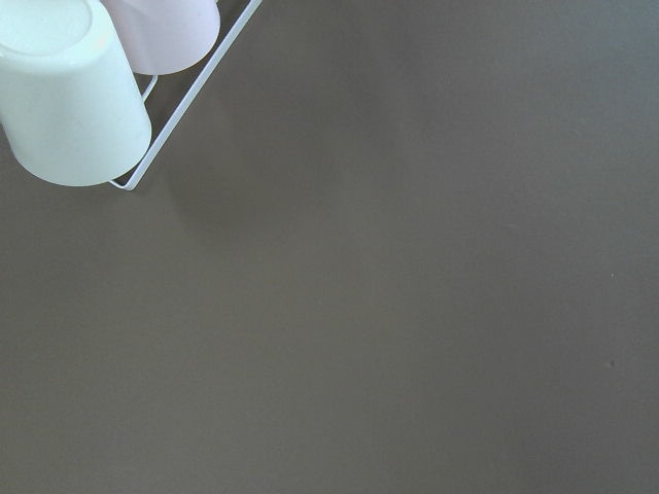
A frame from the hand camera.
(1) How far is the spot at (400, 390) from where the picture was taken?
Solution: From the lens, the spot at (400, 390) is about 14.5 in away.
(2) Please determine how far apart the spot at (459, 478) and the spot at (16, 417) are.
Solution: Between the spot at (459, 478) and the spot at (16, 417), the distance is 13.3 in.
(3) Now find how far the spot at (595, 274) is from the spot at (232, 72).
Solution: The real-world distance between the spot at (232, 72) and the spot at (595, 274) is approximately 12.8 in.
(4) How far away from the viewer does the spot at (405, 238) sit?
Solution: The spot at (405, 238) is at a depth of 14.6 in.
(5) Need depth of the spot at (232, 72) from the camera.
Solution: The estimated depth of the spot at (232, 72) from the camera is 14.4 in.
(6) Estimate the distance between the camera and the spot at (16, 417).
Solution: The camera's distance to the spot at (16, 417) comes out to 14.0 in.
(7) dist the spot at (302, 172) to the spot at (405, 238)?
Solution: The segment joining the spot at (302, 172) and the spot at (405, 238) has a length of 3.7 in.
